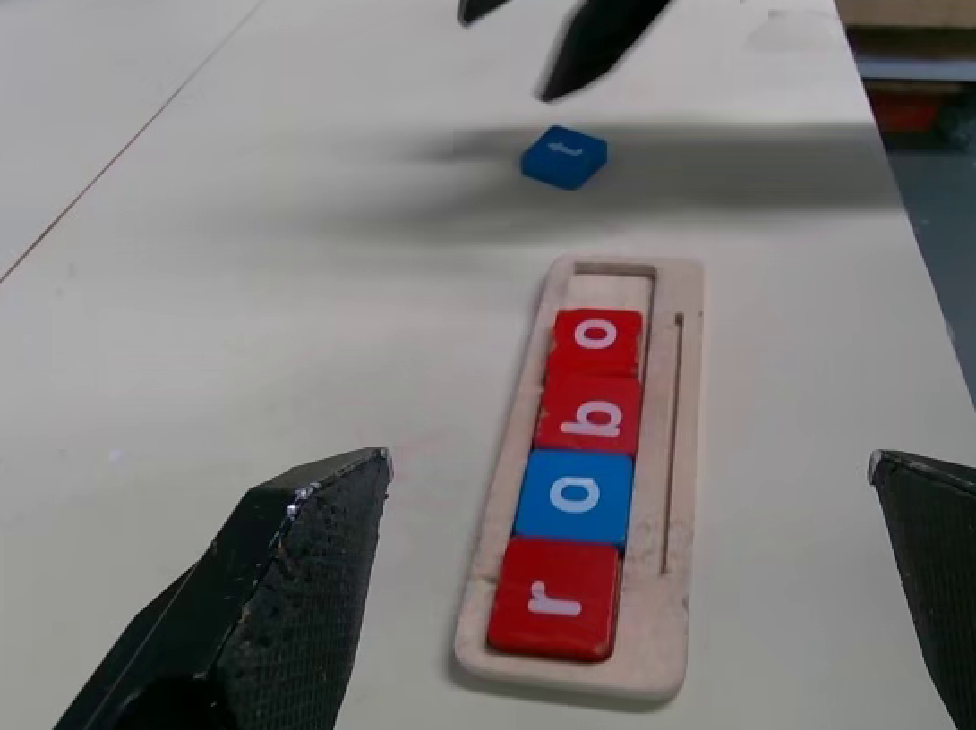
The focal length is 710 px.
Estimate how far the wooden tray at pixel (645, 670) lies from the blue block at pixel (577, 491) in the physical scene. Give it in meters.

Around 0.053 metres

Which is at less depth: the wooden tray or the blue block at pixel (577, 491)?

The wooden tray

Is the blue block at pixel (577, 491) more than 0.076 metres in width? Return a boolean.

False

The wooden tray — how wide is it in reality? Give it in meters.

Around 0.060 metres

